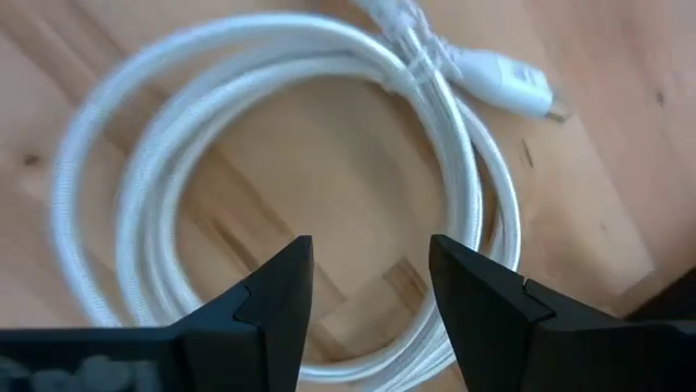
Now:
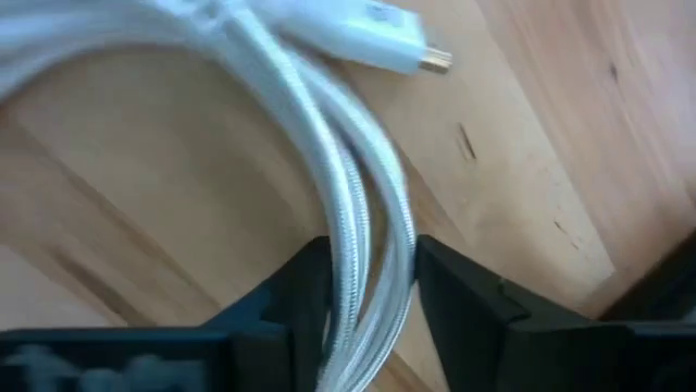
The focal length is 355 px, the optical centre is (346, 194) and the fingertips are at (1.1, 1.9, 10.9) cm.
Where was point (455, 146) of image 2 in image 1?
[517, 156]
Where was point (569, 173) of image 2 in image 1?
[615, 184]
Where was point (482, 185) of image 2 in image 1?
[537, 189]
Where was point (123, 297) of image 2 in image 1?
[256, 260]
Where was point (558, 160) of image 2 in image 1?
[605, 172]
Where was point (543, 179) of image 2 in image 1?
[591, 187]
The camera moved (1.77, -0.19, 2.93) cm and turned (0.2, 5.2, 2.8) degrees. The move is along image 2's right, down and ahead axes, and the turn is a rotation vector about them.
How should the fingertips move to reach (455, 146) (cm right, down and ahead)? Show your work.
Match in image 1: (517, 156)
Lens distortion: small
Corrected for the turn = (517, 156) rotated by (-0.2, -5.2, -2.8) degrees = (477, 151)
Shift in x = 477 - 455 = 22 px
Pixels from centre = 477 - 346 = 131 px
Depth = (focal length × move right - pixels from centre × move ahead) / shift = (355 × 1.77 - 131 × 2.93) / 22 = (628.35 - 383.83) / 22 = 244.52 / 22 = 11.1 cm
Right of the camera = (x - centre x) × depth / focal length = (455 - 346) × 11.1 / 355 = 3.4 cm
Down from the camera = (y - centre y) × depth / focal length = (146 - 194) × 11.1 / 355 = -1.5 cm
From the fingertips = (right, down, depth) - fingertips = (3.4, -1.5, 11.1) - (1.1, 1.9, 10.9) = (2.3, -3.4, 0.2) cm
Would the fingertips close on that exact spot? no
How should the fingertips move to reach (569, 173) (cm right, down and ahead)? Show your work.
Match in image 1: (615, 184)
Lens distortion: small
Corrected for the turn = (615, 184) rotated by (-0.2, -5.2, -2.8) degrees = (567, 174)
Shift in x = 567 - 569 = -2 px, too small to triangulate
Depth ≈ 11.8 cm
Right of the camera = (x - centre x) × depth / focal length = (569 - 346) × 11.8 / 355 = 7.4 cm
Down from the camera = (y - centre y) × depth / focal length = (173 - 194) × 11.8 / 355 = -0.7 cm
From the fingertips = (right, down, depth) - fingertips = (7.4, -0.7, 11.8) - (1.1, 1.9, 10.9) = (6.3, -2.6, 0.9) cm
Would the fingertips close on that exact spot? no
